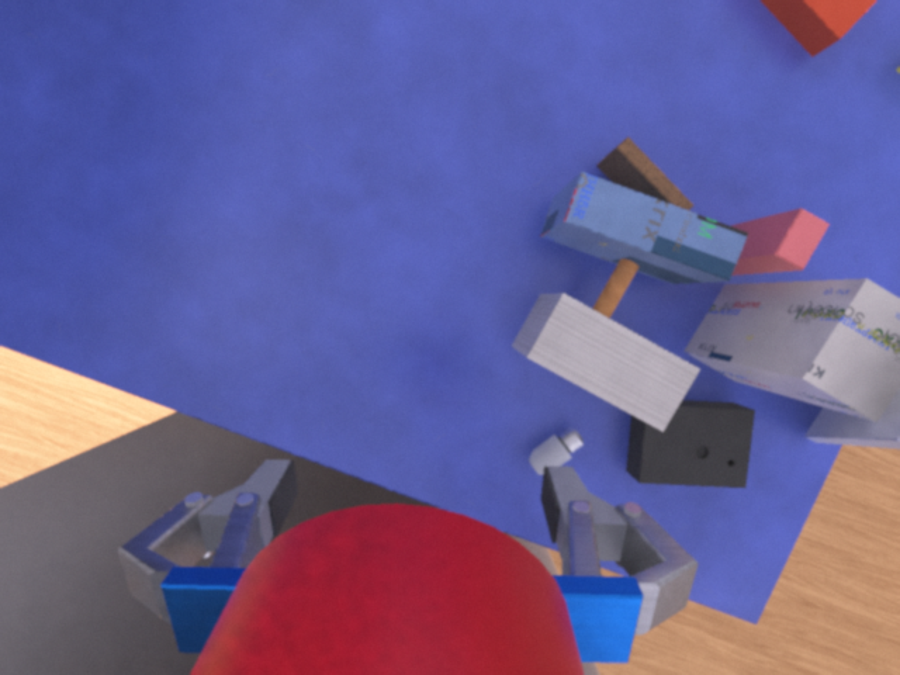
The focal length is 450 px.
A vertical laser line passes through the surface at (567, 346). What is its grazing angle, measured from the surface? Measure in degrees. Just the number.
90
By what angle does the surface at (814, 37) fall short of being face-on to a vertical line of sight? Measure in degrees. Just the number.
90
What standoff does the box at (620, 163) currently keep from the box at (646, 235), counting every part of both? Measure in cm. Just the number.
0.5
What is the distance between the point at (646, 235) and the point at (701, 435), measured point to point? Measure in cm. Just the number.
14.9
